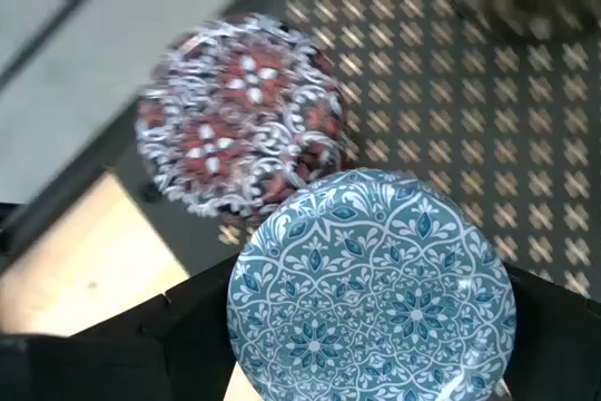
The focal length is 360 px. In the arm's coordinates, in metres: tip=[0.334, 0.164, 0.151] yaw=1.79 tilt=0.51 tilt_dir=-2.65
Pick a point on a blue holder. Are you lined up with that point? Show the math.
Blue holder: at (371, 286)
Where the gripper would land: (360, 267)
Error right in the image ≈ 0.004 m
Error up in the image ≈ -0.003 m
Image right, in the arm's axes = (cos(yaw), sin(yaw)) = (cos(1.79), sin(1.79)) = (-0.217, 0.976)
Image up, in the arm's axes = (-sin(yaw), cos(yaw)) = (-0.976, -0.217)
Move = error right × image right + error up × image up = 0.004 × (-0.217, 0.976) + (-0.003) × (-0.976, -0.217) = (0.002, 0.005) m
Target = tip + move = (0.334, 0.164) + (0.002, 0.005) = (0.336, 0.169) m
Distance to move = √(0.002² + 0.005²) = 0.005 m
Lined up (within 0.02 m)? 0.005 < 0.02, so yes
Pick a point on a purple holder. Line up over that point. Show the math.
Purple holder: at (244, 115)
Where the gripper would land: (360, 267)
Error right in the image ≈ -0.029 m
Error up in the image ≈ 0.041 m
Image right, in the arm's axes = (cos(yaw), sin(yaw)) = (cos(1.79), sin(1.79)) = (-0.217, 0.976)
Image up, in the arm's axes = (-sin(yaw), cos(yaw)) = (-0.976, -0.217)
Move = error right × image right + error up × image up = -0.029 × (-0.217, 0.976) + 0.041 × (-0.976, -0.217) = (-0.034, -0.037) m
Target = tip + move = (0.334, 0.164) + (-0.034, -0.037) = (0.300, 0.127) m
Distance to move = √((-0.034)² + (-0.037)²) = 0.050 m
Already lined up (within 0.02 m)? 0.050 ≥ 0.02, so no
